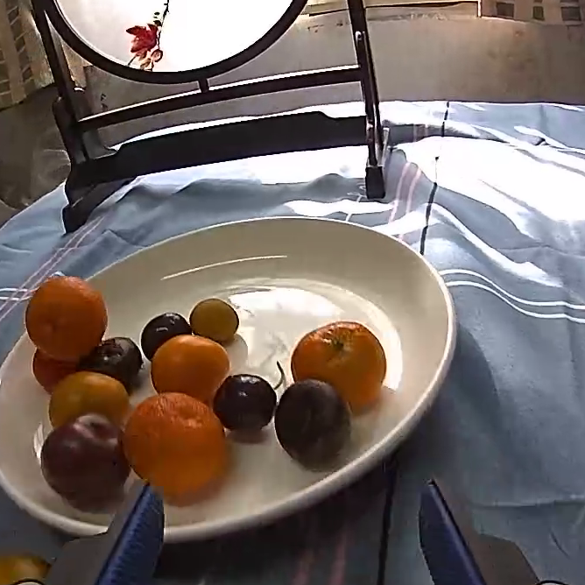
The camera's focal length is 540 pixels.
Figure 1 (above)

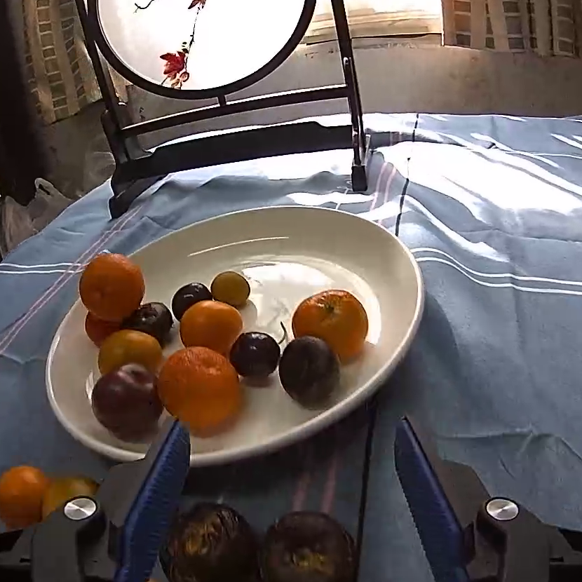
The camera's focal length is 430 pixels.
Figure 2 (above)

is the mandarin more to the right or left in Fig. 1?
left

